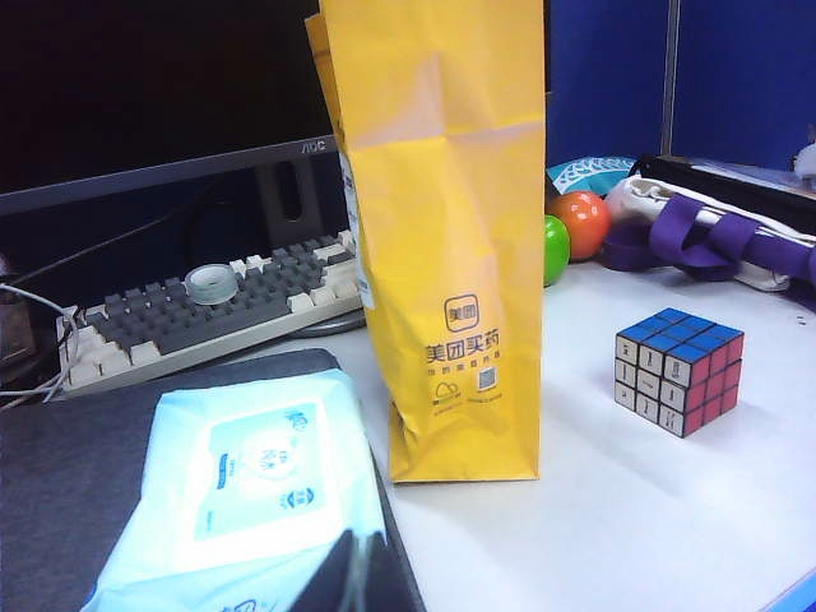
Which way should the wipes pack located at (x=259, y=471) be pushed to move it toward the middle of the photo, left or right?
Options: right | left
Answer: right
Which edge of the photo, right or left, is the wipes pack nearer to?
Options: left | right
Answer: left
